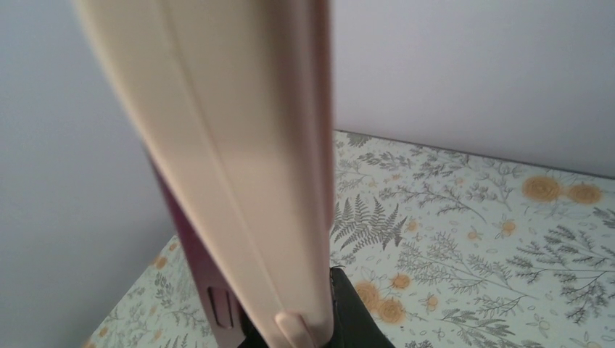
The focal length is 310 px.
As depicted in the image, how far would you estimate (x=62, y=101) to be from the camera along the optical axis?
565mm

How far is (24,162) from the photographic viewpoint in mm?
551

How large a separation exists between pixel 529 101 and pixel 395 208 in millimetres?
216

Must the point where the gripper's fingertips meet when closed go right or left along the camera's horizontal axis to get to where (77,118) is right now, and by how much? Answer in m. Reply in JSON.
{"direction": "left", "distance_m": 0.442}

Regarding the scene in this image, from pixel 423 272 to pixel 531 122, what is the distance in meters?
0.223

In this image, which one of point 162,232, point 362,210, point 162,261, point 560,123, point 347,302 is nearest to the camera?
point 347,302

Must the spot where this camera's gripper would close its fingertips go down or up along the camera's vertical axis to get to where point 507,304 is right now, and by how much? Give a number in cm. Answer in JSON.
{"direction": "down", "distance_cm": 10.3}

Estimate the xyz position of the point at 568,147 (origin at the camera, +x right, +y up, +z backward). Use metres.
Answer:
(0.307, 0.035, -0.365)

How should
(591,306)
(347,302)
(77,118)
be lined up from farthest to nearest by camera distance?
(77,118) → (591,306) → (347,302)

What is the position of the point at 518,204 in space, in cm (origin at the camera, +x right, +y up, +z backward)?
(26.4, -3.4, -38.8)

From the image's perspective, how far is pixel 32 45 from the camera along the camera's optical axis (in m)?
0.523

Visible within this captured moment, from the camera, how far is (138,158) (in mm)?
675

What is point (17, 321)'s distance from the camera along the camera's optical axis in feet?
1.970

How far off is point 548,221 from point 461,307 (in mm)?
144

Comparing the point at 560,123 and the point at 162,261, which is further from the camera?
the point at 162,261

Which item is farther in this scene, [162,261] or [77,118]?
[162,261]

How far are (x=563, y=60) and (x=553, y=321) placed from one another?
0.829ft

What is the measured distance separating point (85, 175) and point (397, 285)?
61.7 centimetres

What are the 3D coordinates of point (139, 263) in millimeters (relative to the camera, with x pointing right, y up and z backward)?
(-399, -205, -729)

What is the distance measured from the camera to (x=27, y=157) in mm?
552

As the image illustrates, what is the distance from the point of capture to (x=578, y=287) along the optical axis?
0.311 metres

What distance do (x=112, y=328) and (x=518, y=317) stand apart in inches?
27.21

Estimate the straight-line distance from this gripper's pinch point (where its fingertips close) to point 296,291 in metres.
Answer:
0.042

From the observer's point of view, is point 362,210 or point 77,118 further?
point 77,118

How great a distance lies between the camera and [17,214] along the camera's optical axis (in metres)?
0.562

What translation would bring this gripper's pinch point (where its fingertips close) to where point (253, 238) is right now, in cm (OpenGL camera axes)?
(-1.1, 2.4, 4.5)

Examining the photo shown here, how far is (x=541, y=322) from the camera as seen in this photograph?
12.13 inches
